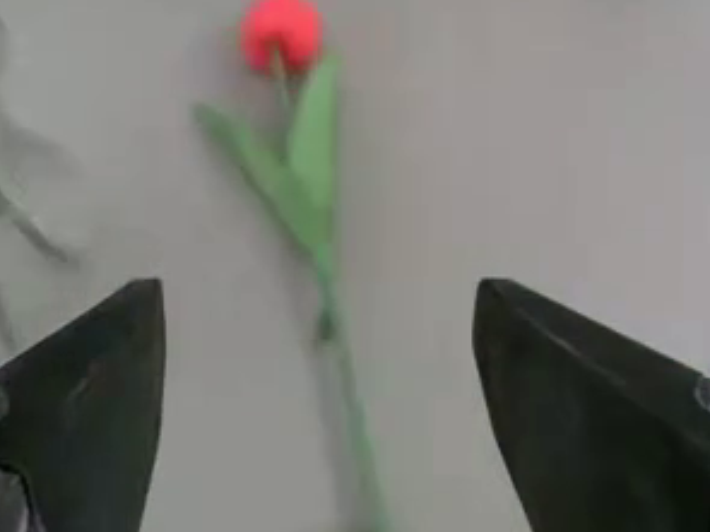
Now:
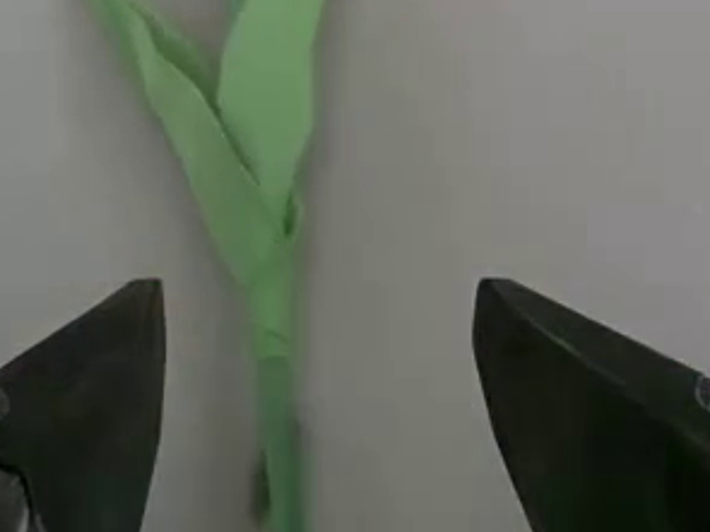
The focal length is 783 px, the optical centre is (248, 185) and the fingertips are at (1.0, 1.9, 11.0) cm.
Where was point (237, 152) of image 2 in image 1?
[302, 194]
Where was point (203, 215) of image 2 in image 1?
[290, 227]
